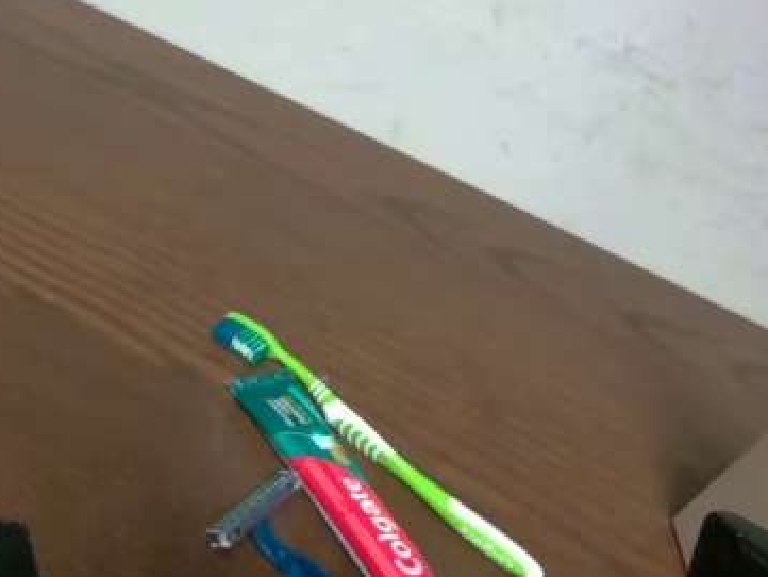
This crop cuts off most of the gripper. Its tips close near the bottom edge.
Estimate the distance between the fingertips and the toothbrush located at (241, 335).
Approx. 24 cm.
